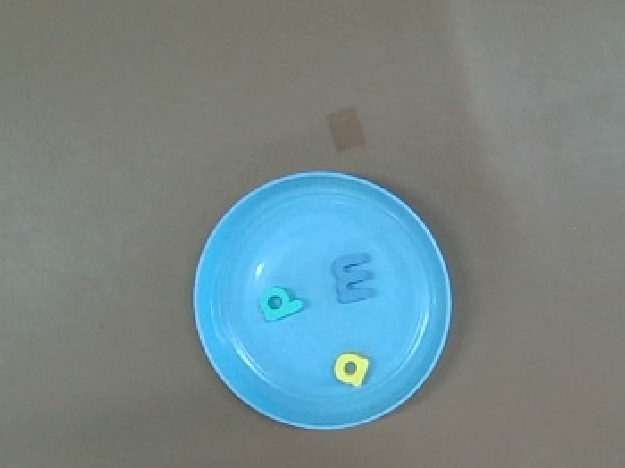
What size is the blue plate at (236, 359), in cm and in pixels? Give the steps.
Actual size ≈ 19.9 cm
Edge pixels: (193, 300), (452, 300)
Size in the image = 452 - 193 = 259 px
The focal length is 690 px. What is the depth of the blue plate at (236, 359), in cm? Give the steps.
Depth = focal length × actual size / size in the image = 690 × 19.9 / 259 = 53.0 cm
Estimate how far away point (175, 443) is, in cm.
57.3
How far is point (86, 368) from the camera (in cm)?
56.6
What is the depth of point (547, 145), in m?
0.535
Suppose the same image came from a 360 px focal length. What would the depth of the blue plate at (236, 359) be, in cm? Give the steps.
Depth = focal length × actual size / size in the image = 360 × 19.9 / 259 = 27.7 cm
